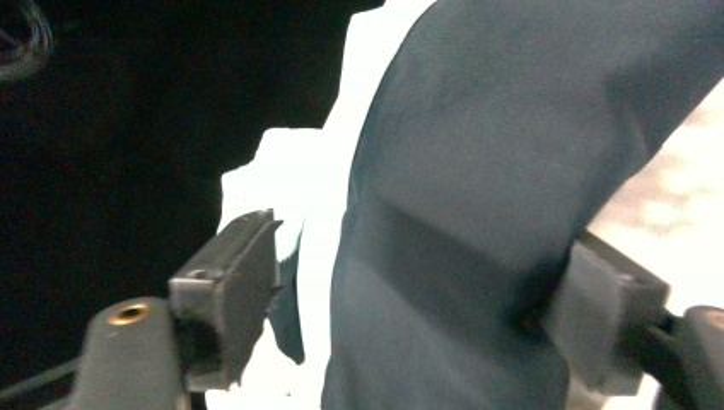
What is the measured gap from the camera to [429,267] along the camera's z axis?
0.333 feet

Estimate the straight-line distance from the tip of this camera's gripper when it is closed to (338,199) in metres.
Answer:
0.073

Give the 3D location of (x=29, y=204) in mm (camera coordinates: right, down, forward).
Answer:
(-620, -1, 689)

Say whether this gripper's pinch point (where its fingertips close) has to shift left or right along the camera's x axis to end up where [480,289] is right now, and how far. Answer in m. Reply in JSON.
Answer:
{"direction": "right", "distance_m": 0.021}

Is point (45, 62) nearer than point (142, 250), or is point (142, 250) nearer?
point (45, 62)

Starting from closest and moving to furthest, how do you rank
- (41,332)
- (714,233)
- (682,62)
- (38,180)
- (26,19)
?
(682,62)
(714,233)
(26,19)
(38,180)
(41,332)

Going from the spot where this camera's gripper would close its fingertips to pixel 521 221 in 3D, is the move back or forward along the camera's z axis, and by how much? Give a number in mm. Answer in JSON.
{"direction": "back", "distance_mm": 24}

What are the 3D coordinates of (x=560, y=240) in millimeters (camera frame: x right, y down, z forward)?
(47, 8, 86)

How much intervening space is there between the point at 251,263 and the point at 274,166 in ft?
0.359

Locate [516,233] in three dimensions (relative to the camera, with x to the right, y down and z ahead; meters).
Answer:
(0.037, 0.007, 0.088)

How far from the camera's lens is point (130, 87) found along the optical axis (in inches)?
28.65

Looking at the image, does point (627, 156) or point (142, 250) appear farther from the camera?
point (142, 250)

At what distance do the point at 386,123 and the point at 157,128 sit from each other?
2.602ft

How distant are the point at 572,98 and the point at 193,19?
844 millimetres

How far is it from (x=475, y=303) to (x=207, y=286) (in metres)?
0.064

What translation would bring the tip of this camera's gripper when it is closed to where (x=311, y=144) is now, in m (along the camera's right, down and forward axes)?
(-0.036, -0.039, 0.088)

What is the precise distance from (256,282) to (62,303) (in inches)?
36.92

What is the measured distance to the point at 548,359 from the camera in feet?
0.297

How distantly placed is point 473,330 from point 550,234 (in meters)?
0.031

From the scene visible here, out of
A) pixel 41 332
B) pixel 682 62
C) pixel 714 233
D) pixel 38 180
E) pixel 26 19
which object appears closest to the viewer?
pixel 682 62

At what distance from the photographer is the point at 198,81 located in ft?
2.626

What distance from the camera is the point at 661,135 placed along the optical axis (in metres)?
0.085

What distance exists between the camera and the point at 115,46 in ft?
2.243

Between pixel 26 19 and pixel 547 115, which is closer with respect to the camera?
pixel 547 115

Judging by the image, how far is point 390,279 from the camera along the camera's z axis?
11.6 centimetres

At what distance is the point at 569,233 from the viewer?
0.283ft

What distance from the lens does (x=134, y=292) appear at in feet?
2.866
